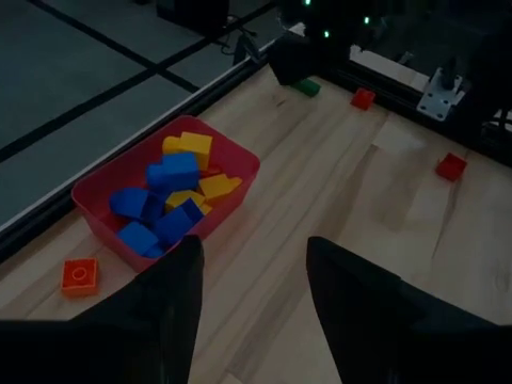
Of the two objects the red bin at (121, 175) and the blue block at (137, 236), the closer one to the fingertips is the blue block.
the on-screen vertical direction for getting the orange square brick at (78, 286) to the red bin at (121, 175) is up
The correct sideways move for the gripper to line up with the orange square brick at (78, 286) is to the left.
